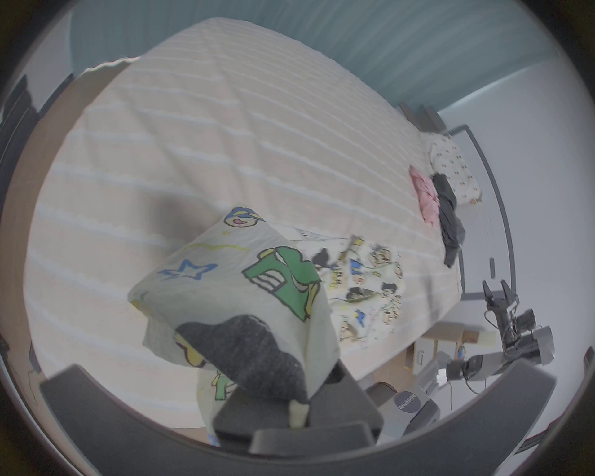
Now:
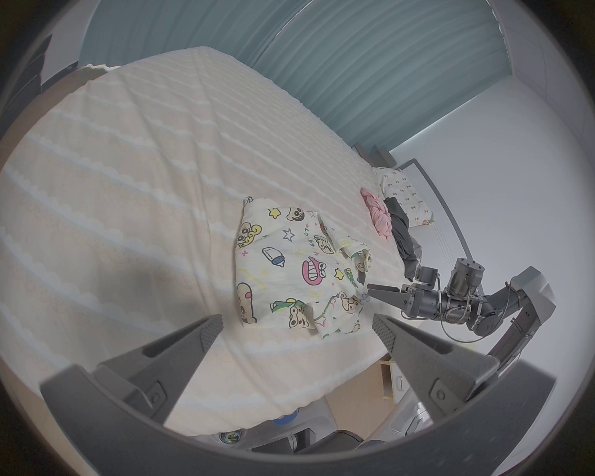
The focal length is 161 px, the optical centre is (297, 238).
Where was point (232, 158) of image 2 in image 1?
[280, 178]
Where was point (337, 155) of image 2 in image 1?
[384, 127]
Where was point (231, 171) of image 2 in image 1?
[282, 197]
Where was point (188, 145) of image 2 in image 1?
[231, 175]
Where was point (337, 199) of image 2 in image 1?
[386, 193]
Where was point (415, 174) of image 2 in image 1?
[466, 143]
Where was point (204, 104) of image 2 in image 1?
[232, 103]
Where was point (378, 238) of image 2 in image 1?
[424, 227]
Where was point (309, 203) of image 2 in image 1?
[360, 211]
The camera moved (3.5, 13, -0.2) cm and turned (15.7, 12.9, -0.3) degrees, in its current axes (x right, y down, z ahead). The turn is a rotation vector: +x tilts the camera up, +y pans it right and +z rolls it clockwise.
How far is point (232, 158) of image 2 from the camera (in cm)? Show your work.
Match in image 1: (280, 178)
Lens distortion: too large to triangulate
Depth ≈ 29.4 cm
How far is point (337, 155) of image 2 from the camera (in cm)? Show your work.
Match in image 1: (384, 127)
Lens distortion: too large to triangulate
Depth ≈ 84.1 cm
